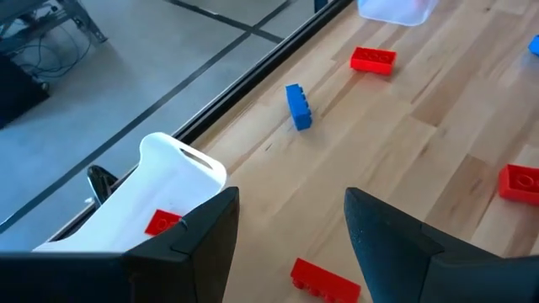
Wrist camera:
Hand placement for shoving the red block located at <371, 60> away from the gripper: left or right side of it, from the camera's view? Format: JSON
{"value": "left"}
Seen from the camera, to align the gripper with the red block located at <371, 60>, should I move the red block located at <371, 60> right or left? Format: JSON
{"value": "left"}
